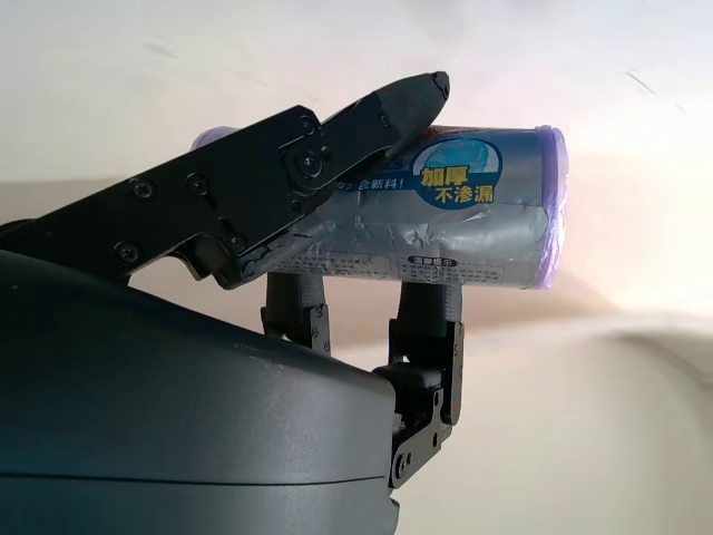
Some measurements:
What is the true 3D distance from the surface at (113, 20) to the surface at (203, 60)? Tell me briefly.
~6.1 cm
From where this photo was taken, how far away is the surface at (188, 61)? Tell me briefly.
It's roughly 30.9 cm from the lens.
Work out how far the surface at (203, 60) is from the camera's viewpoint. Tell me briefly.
It's about 31.1 cm away.
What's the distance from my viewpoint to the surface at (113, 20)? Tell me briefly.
Depth: 29.5 cm.
